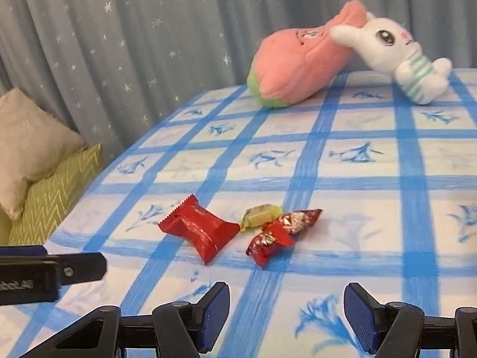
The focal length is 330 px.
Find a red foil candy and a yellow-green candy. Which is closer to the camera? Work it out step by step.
Red foil candy: at (283, 234), depth ≈ 26.5 cm
Yellow-green candy: at (259, 215), depth ≈ 29.8 cm
Compare the depths: 26.5 < 29.8
Answer: red foil candy
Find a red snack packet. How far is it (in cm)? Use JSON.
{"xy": [198, 227], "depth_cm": 28.0}
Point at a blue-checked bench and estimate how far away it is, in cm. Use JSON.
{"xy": [373, 179], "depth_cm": 32.5}
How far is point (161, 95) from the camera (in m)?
0.854
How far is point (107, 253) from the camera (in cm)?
32.0
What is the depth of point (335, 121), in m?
0.452
